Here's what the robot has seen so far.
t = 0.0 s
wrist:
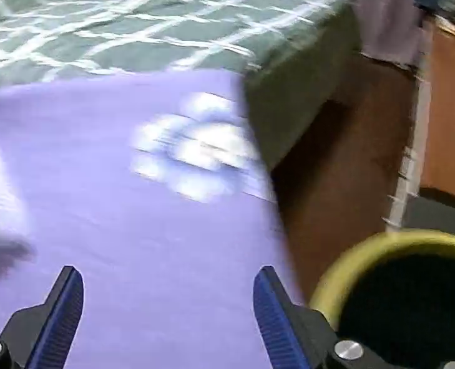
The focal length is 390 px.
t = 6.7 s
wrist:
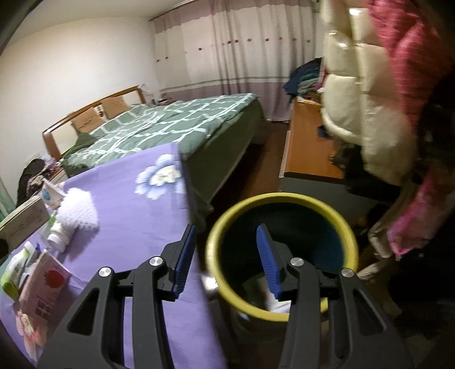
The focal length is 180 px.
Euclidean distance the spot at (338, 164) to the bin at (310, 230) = 39.5 cm
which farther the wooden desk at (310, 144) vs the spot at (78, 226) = The wooden desk at (310, 144)
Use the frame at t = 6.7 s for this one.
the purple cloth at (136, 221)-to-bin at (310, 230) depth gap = 6.3 cm
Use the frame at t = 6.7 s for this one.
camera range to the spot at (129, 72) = 225.2 cm
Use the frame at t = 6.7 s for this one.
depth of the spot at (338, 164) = 55.7 cm
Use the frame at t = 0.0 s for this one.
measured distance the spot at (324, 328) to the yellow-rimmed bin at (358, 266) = 21.2 cm
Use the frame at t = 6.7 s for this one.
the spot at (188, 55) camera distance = 246.1 cm
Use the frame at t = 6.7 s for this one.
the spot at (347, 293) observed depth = 4.9 cm
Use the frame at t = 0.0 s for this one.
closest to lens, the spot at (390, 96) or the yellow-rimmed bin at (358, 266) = The yellow-rimmed bin at (358, 266)
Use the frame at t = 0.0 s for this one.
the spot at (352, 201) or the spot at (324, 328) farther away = The spot at (352, 201)
